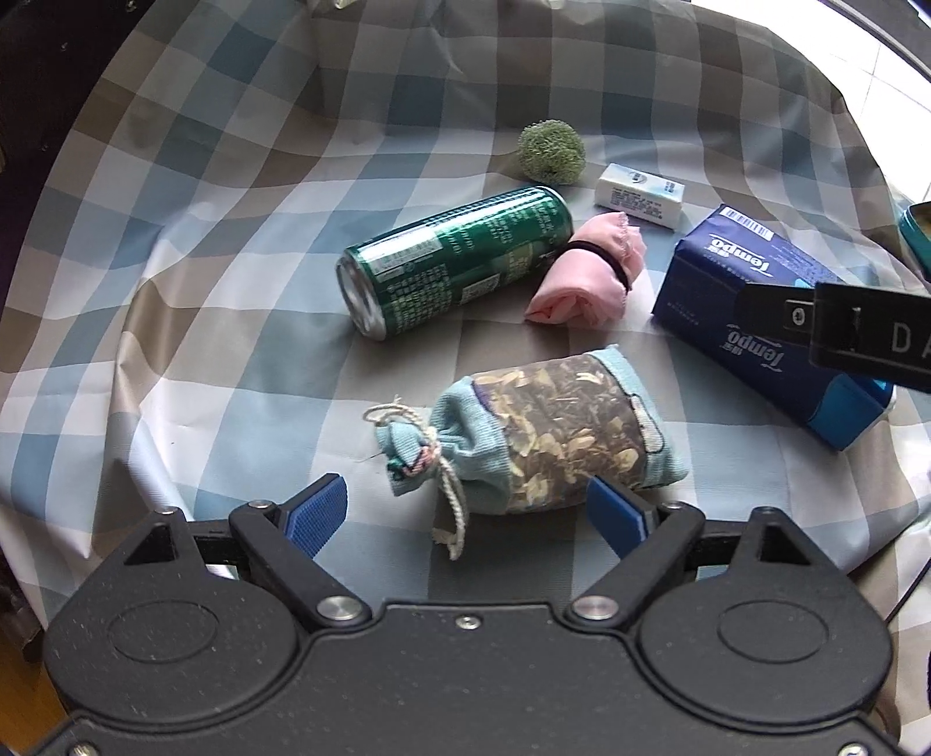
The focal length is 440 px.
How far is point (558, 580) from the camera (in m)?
0.172
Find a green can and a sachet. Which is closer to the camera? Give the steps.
Green can: at (460, 259), depth: about 22.6 cm
Sachet: at (553, 437), depth: about 14.7 cm
Depths: 14.7 < 22.6
Answer: sachet
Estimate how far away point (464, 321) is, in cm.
25.1
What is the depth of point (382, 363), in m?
0.234
